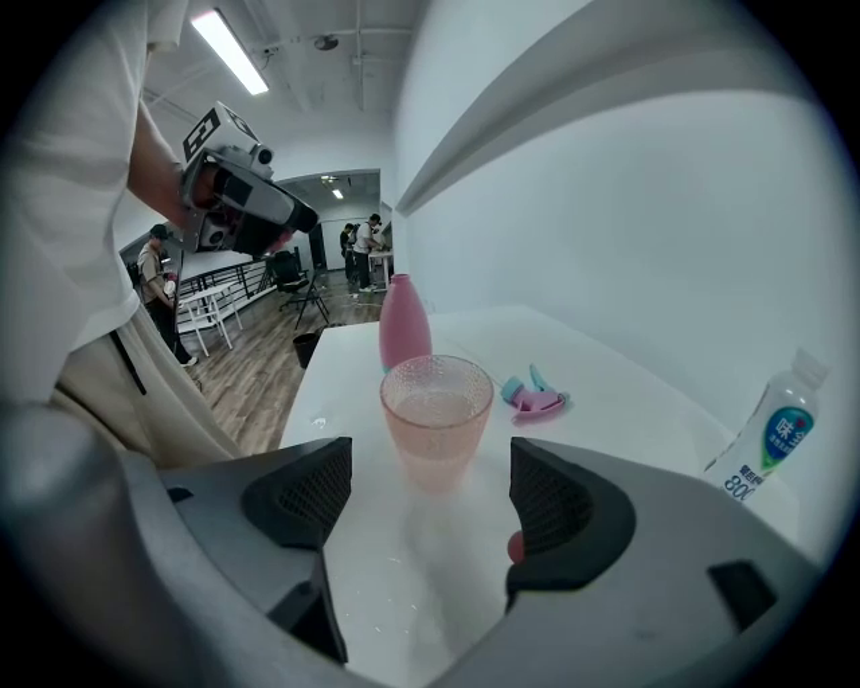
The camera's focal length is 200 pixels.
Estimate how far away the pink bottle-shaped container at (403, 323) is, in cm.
29.0
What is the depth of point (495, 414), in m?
0.235
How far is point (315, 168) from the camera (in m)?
2.421
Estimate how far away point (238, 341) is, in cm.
233.5
